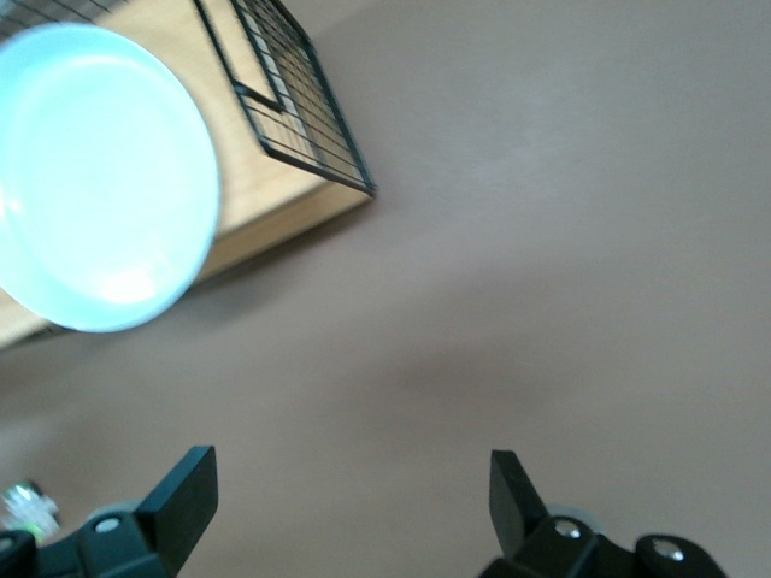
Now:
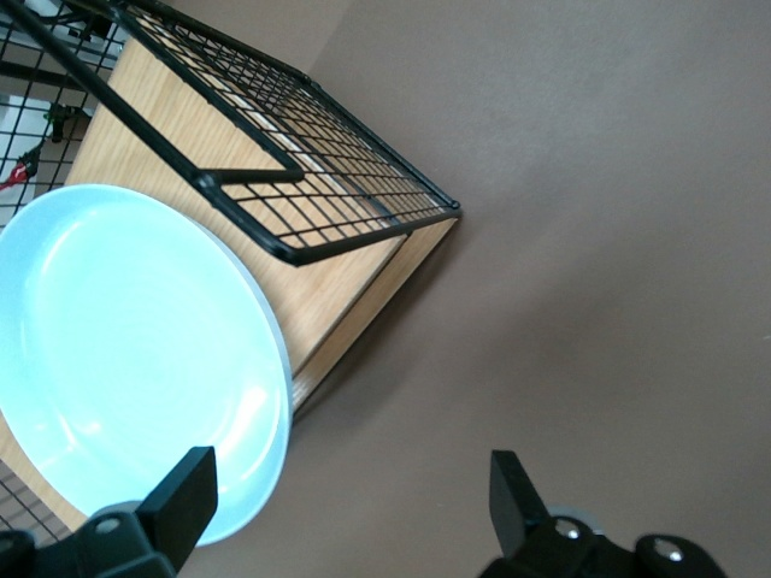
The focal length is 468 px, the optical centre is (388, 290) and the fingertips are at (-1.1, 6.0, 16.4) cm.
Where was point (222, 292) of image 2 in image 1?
[189, 159]
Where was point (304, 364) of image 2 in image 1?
[222, 234]
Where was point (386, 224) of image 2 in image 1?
[322, 168]
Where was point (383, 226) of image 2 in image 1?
[320, 168]
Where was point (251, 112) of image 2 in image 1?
[267, 56]
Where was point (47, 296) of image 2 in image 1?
[37, 96]
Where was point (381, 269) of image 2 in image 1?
[303, 195]
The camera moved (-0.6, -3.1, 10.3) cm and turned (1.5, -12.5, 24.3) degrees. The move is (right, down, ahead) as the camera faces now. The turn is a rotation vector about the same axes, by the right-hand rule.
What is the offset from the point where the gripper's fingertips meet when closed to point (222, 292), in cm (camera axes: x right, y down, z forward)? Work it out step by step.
In image 1: (189, 159)
Lens distortion: small
Corrected for the turn = (189, 159) rotated by (-1.5, 12.5, -24.3) degrees = (269, 247)
Shift in x = 269 - 222 = 47 px
Pixels from centre = 269 - 388 = -119 px
Depth = (focal length * move right - pixels from centre * move ahead) / shift = (468 * (-0.6) - (-119) * 10.3) / 47 = (-280.8 - (-1225.7)) / 47 = 944.9 / 47 = 20.1 cm
Right of the camera = (x - centre x) * depth / focal length = (222 - 388) * 20.1 / 468 = -7.1 cm
Down from the camera = (y - centre y) * depth / focal length = (292 - 290) * 20.1 / 468 = 0.1 cm
From the fingertips = (right, down, depth) - fingertips = (-7.1, 0.1, 20.1) - (-1.1, 6.0, 16.4) = (-6.0, -5.9, 3.7) cm
Would the fingertips close on that exact spot? no
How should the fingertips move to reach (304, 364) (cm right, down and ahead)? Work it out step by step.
In image 1: (222, 234)
Lens distortion: small
Corrected for the turn = (222, 234) rotated by (-1.5, 12.5, -24.3) degrees = (322, 297)
Shift in y = 297 - 364 = -67 px
Pixels from centre = 297 - 290 = 7 px
Depth = (focal length * move down - pixels from centre * move ahead) / shift = (468 * (-3.1) - 7 * 10.3) / (-67) = (-1450.8 - 72.1) / (-67) = -1522.9 / (-67) = 22.7 cm
Right of the camera = (x - centre x) * depth / focal length = (304 - 388) * 22.7 / 468 = -4.1 cm
Down from the camera = (y - centre y) * depth / focal length = (364 - 290) * 22.7 / 468 = 3.6 cm
From the fingertips = (right, down, depth) - fingertips = (-4.1, 3.6, 22.7) - (-1.1, 6.0, 16.4) = (-3.0, -2.4, 6.3) cm
Would the fingertips close on that exact spot? no
